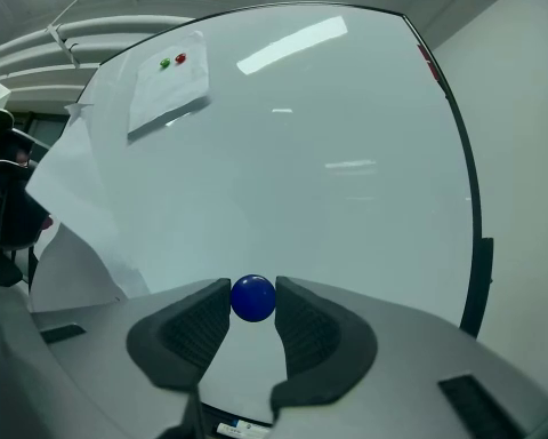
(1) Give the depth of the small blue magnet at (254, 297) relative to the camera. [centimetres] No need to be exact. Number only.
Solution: 11
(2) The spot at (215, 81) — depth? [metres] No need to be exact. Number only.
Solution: 0.24
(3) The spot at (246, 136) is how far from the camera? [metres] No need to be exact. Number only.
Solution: 0.23
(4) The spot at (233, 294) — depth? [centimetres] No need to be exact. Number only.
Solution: 11
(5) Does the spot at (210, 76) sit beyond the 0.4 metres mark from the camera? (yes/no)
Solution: no
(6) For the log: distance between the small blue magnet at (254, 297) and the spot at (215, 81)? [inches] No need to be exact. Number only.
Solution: 14
